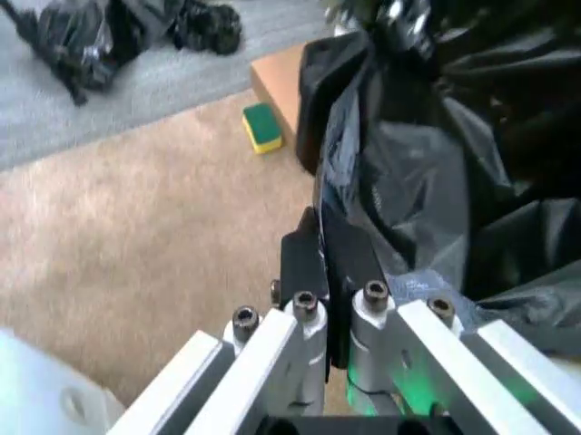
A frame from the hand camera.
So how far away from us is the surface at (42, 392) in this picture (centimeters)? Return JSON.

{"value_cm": 26.4}

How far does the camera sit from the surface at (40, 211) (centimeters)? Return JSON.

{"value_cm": 61.1}

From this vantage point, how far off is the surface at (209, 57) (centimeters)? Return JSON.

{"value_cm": 89.7}

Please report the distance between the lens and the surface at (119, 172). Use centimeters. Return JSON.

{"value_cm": 66.5}

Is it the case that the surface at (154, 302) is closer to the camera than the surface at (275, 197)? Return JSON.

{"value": true}

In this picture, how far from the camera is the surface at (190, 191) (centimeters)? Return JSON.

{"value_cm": 64.6}

